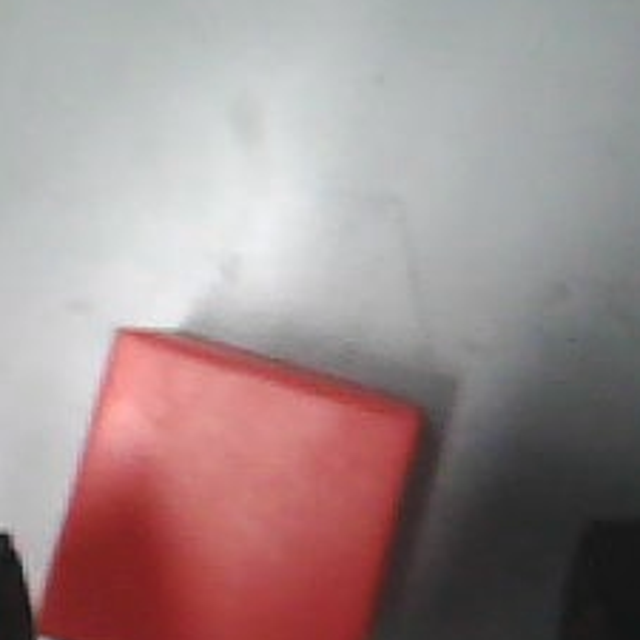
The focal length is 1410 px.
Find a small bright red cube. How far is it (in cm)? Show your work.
Location: (243, 479)
Opposite edges: (77, 481), (381, 568)
Span in pixels = √((381 - 77)² + (568 - 481)²) = 316 px
Real span ≈ 3.2 cm
Distance = focal length × real span / span in pixels = 1410 × 3.2 / 316 = 14.3 cm
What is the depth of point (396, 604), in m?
0.175
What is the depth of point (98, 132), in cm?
18.4
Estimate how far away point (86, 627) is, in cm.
14.3
